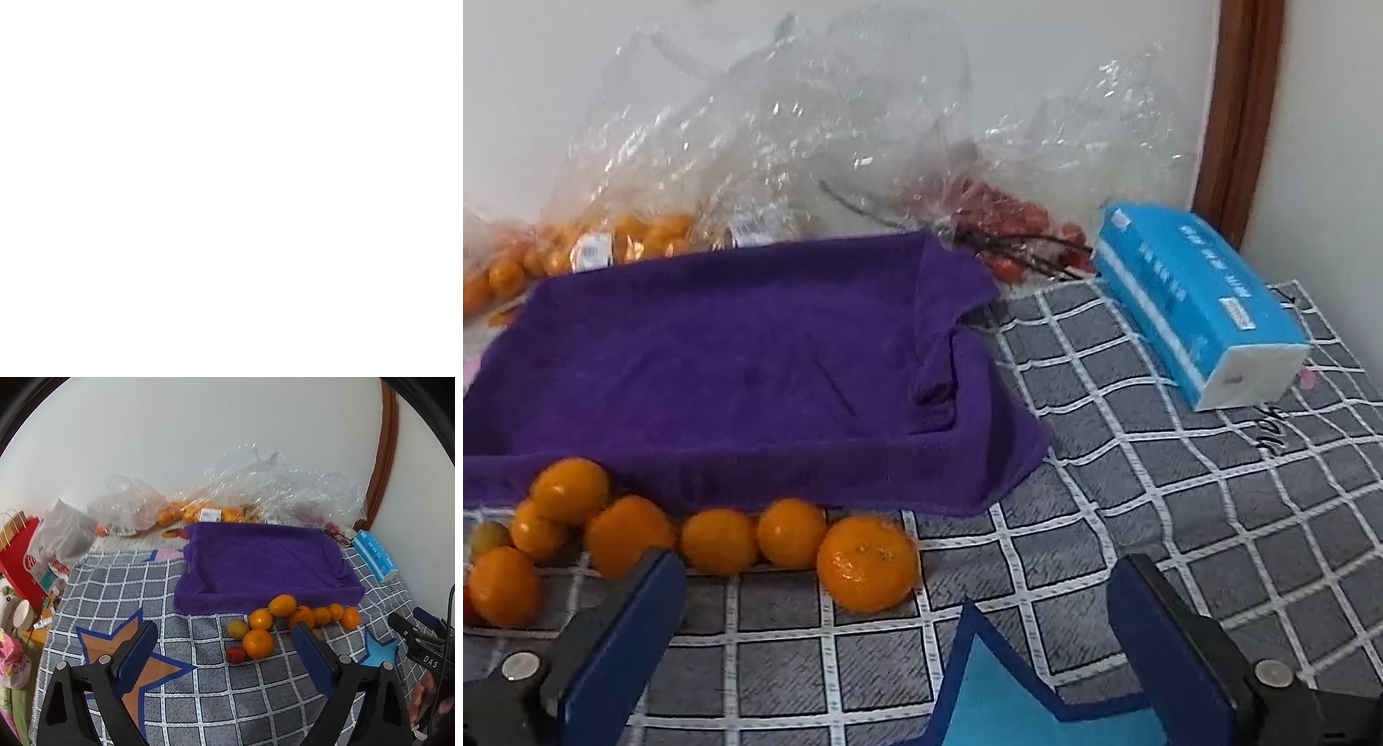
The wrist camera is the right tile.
**Question:** Quick one: depth of the purple towel at x=743, y=371? Give it in cm.
**Answer:** 33.1 cm

**Question:** Compute the depth of the surface at x=468, y=678 in camera coordinates. Give it in cm.
**Answer:** 16.2 cm

**Question:** depth from camera for the largest orange at x=868, y=565
Give it in cm.
**Answer:** 20.7 cm

**Question:** Say whether the blue tissue pack at x=1195, y=300 is located less than 10 cm from the camera that shot this. (yes/no)
**Answer:** No

**Question:** what is distance between the surface at x=727, y=328 and the largest orange at x=868, y=565
Give it in cm.
**Answer:** 22.5 cm

**Question:** the surface at x=1198, y=718 vs the surface at x=1130, y=437, which is further away
**Answer:** The surface at x=1130, y=437

**Question:** Going by depth from the camera, is the surface at x=727, y=328 the nearer one relative to the surface at x=960, y=409? (yes/no)
**Answer:** No

